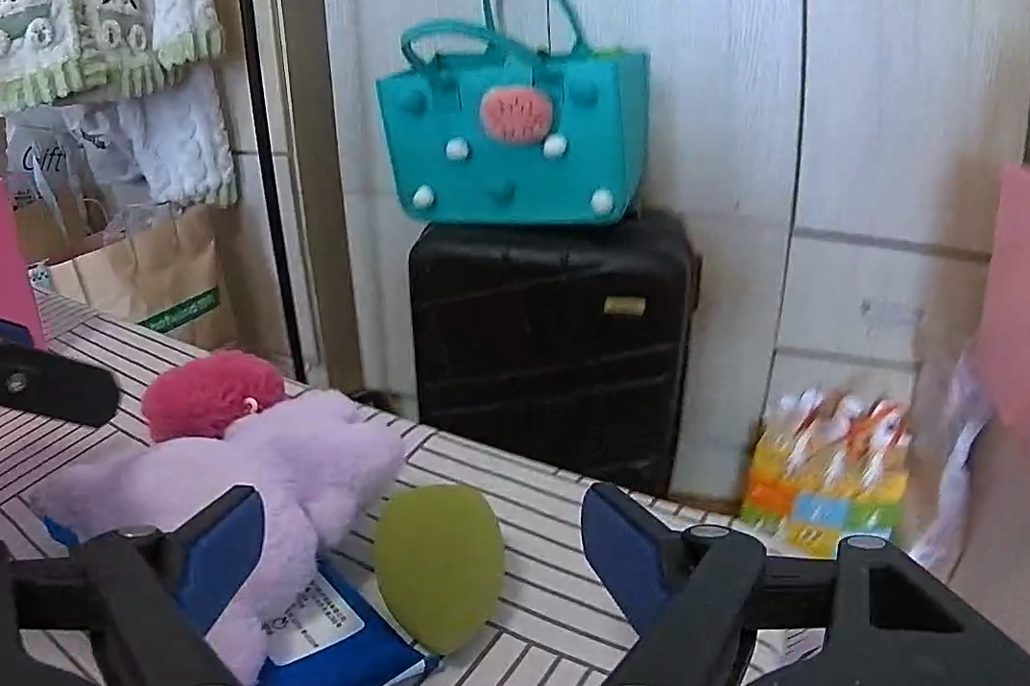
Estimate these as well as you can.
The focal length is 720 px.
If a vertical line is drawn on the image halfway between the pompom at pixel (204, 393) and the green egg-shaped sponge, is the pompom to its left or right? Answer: Left.
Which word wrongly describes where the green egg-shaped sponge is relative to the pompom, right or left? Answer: Left.
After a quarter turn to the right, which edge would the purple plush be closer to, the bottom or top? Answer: Top.
